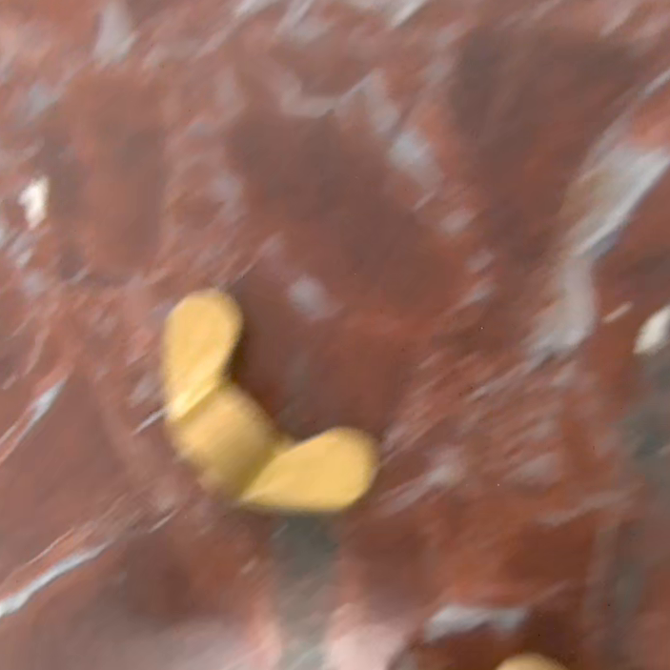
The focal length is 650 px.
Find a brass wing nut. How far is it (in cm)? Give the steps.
Pixel: (274, 474)
Endpoints: (163, 338), (337, 510)
Apparent size = √((337 − 163)² + (510 − 338)²) = 245 px
Real size ≈ 3.7 cm
Depth = focal length × real size ÷ apparent size = 650 × 3.7 ÷ 245 = 9.8 cm
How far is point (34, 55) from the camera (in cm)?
11.1
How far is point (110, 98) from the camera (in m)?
0.108
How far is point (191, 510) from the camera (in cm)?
11.2
